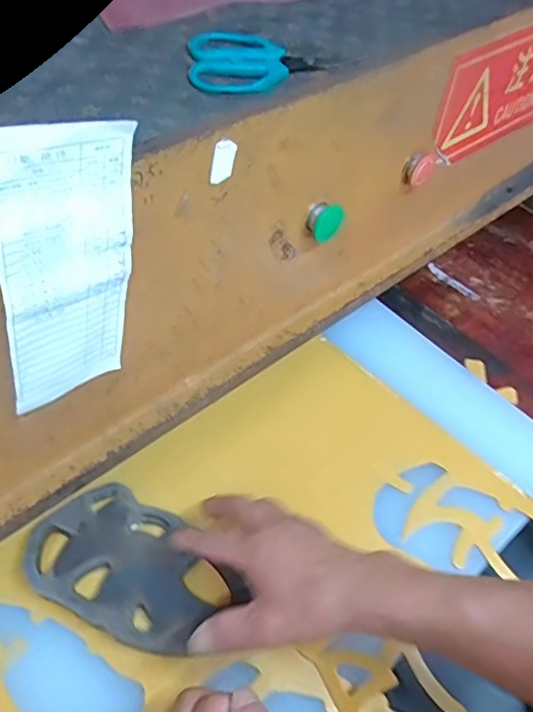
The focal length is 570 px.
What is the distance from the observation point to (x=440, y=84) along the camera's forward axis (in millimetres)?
564

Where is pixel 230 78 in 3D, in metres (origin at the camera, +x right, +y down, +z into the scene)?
(-0.031, -0.239, 0.494)

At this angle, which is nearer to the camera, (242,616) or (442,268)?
(242,616)

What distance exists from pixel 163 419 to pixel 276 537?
0.183m

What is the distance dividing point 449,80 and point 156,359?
401 millimetres

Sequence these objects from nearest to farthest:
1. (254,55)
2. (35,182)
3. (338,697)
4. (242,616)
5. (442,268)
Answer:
(35,182) → (242,616) → (338,697) → (254,55) → (442,268)

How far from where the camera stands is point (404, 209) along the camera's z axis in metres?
0.670

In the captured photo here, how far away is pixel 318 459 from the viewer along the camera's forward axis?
0.694 m

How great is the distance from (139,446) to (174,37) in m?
0.391

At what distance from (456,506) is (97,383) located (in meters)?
0.371

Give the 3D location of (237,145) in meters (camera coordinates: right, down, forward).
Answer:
(-0.022, -0.155, 0.423)

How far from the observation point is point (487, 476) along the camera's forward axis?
595 millimetres

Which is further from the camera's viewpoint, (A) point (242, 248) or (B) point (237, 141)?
(A) point (242, 248)

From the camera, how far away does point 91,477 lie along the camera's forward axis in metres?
0.518

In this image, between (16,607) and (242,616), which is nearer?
(242,616)

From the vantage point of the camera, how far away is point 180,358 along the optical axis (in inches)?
21.39

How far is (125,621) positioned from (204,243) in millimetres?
319

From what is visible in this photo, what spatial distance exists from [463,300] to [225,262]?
0.443 metres

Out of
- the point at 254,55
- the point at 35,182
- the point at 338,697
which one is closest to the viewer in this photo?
the point at 35,182

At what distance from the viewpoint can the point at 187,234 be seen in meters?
0.447

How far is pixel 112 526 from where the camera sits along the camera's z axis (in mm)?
523

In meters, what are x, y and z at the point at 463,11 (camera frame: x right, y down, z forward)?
(0.214, -0.372, 0.620)

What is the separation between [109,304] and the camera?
0.428 m
